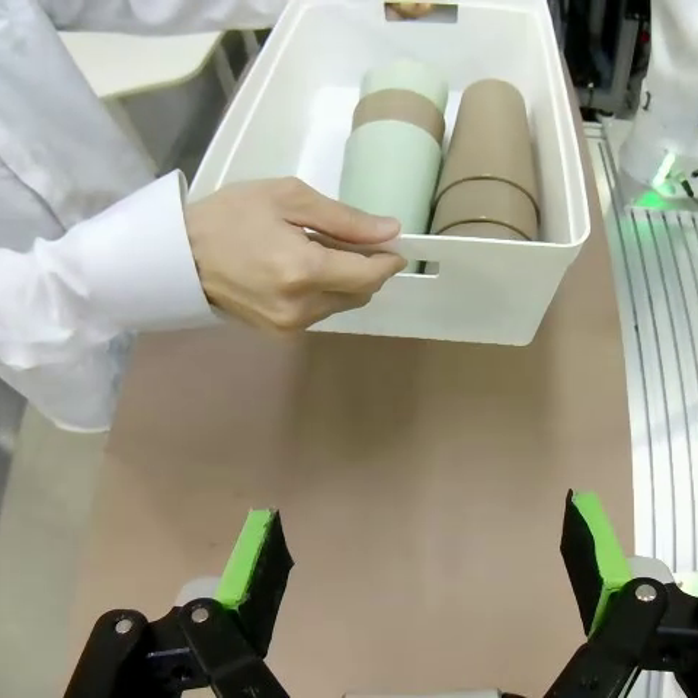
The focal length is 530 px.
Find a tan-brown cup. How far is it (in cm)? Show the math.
Pixel: (477, 199)
Edges: (436, 205), (535, 211)
Span in the image = √((535 - 436)² + (211 - 205)²) = 99 px
True span ≈ 7.3 cm
Depth = focal length · true span / span in the image = 530 · 7.3 / 99 = 39.1 cm
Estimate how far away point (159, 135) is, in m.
2.103
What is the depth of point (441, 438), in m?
0.539
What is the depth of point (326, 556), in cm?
49.9
